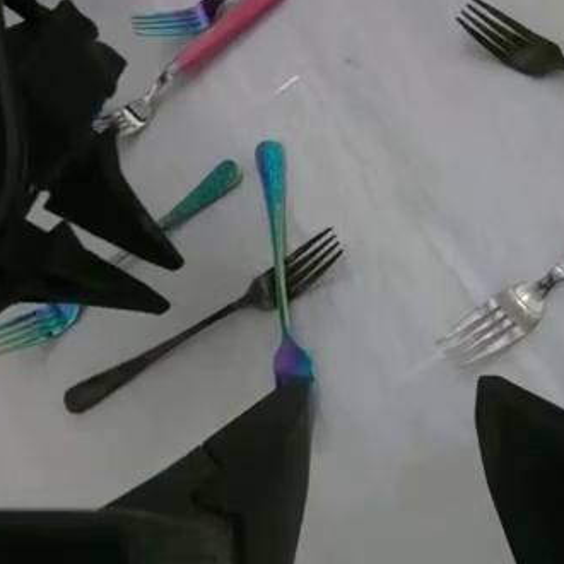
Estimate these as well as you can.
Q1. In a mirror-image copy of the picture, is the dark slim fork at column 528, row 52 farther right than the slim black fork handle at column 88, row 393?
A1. no

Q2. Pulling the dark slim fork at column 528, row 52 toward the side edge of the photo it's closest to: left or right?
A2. right

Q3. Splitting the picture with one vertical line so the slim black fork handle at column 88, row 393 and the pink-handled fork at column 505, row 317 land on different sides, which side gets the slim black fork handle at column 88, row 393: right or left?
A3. left

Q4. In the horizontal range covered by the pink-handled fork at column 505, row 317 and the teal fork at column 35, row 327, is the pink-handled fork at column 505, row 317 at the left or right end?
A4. right

